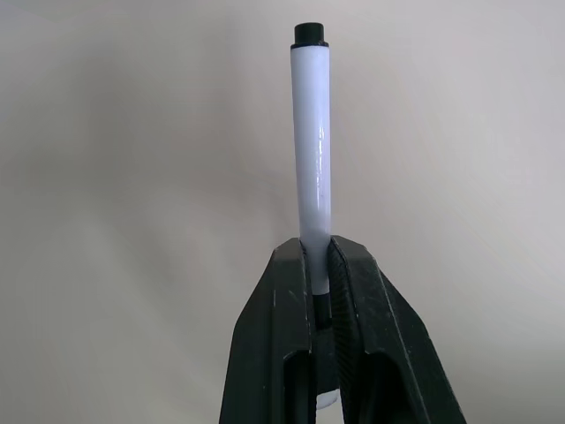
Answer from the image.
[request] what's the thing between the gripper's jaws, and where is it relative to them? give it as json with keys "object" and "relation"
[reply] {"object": "white marker", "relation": "held between the black gripper jaws"}
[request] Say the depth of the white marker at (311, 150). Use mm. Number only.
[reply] 88
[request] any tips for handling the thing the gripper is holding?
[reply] keep a steady, gentle grip on the smooth barrel so it doesn't slip or roll away.
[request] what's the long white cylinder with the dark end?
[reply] a marker pen
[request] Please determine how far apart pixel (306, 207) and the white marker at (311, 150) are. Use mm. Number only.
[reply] 15
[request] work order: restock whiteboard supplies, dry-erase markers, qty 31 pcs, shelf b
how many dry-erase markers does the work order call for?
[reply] the work order calls for 31 pcs.
